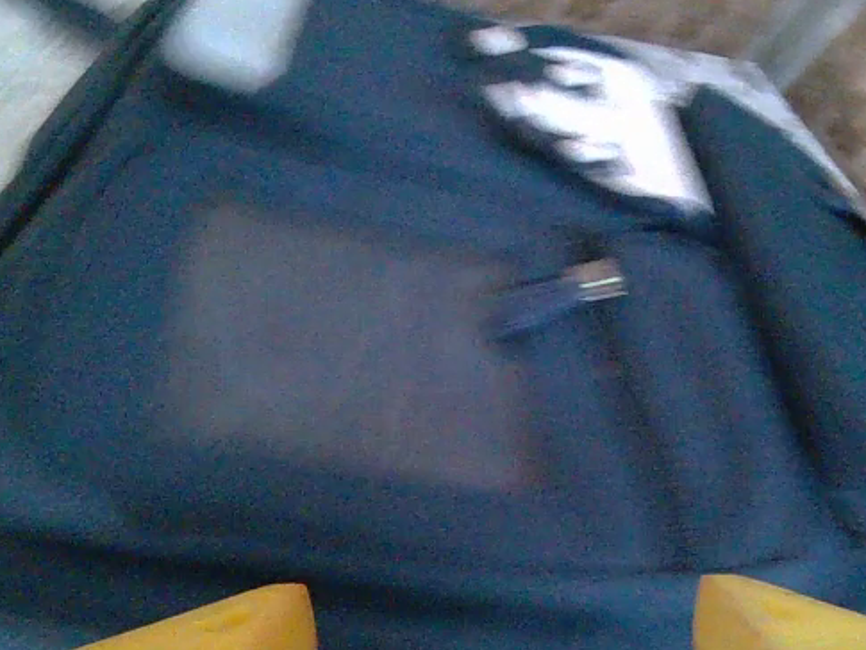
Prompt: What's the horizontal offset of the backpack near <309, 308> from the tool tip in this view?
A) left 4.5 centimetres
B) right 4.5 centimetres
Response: A

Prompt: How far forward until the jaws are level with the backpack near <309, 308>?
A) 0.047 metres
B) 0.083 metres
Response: B

